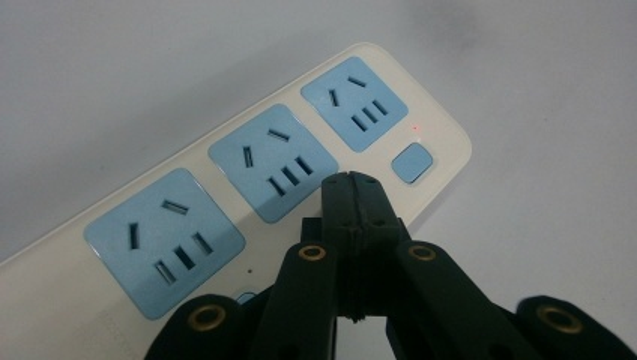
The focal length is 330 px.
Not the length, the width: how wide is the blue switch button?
About 12 mm.
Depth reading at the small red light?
About 133 mm.
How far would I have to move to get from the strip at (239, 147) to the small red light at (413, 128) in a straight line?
About 70 mm.
